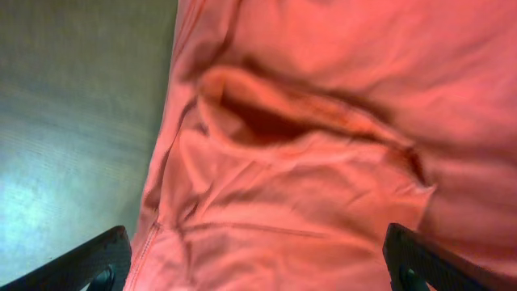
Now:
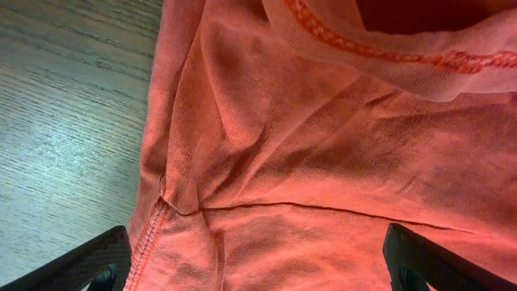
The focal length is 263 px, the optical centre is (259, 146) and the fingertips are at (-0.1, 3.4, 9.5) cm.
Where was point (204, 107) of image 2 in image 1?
[181, 171]
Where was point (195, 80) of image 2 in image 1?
[176, 158]
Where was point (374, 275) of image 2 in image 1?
[289, 270]
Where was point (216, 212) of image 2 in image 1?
[187, 229]
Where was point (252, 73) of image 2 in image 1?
[206, 152]
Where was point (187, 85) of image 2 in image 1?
[172, 160]
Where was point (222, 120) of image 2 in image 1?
[190, 178]
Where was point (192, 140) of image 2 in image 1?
[174, 189]
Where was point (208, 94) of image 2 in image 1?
[182, 165]
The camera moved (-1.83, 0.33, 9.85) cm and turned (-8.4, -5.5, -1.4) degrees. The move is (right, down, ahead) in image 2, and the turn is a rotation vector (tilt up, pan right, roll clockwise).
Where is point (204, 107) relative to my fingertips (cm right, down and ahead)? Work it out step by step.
Same point in image 1: (181, 171)
Lens distortion: small
Without the rotation = (181, 171) rotated by (8.4, 5.5, 1.4) degrees = (208, 131)
Disparity in y = 131 - 107 = 24 px
Pixels from centre = 131 - 146 = -15 px
Depth = (focal length * move down - pixels from centre * move ahead) / disparity = (263 * 0.33 - (-15) * 9.85) / 24 = (86.79 - (-147.75)) / 24 = 234.54 / 24 = 9.8 cm
Right of the camera = (x - centre x) * depth / focal length = (204 - 259) * 9.8 / 263 = -2.0 cm
Down from the camera = (y - centre y) * depth / focal length = (107 - 146) * 9.8 / 263 = -1.5 cm
From the fingertips = (right, down, depth) - fingertips = (-2.0, -1.5, 9.8) - (-0.1, 3.4, 9.5) = (-1.9, -4.9, 0.3) cm
Is that point where the fingertips would close? no
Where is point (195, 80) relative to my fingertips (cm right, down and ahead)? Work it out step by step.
Same point in image 1: (176, 158)
Lens distortion: small
Without the rotation = (176, 158) rotated by (8.4, 5.5, 1.4) degrees = (203, 118)
Disparity in y = 118 - 80 = 38 px
Pixels from centre = 118 - 146 = -28 px
Depth = (focal length * move down - pixels from centre * move ahead) / disparity = (263 * 0.33 - (-28) * 9.85) / 38 = (86.79 - (-275.8)) / 38 = 362.59 / 38 = 9.5 cm
Right of the camera = (x - centre x) * depth / focal length = (195 - 259) * 9.5 / 263 = -2.3 cm
Down from the camera = (y - centre y) * depth / focal length = (80 - 146) * 9.5 / 263 = -2.4 cm
From the fingertips = (right, down, depth) - fingertips = (-2.3, -2.4, 9.5) - (-0.1, 3.4, 9.5) = (-2.2, -5.8, 0.0) cm
Is that point where the fingertips would close? no
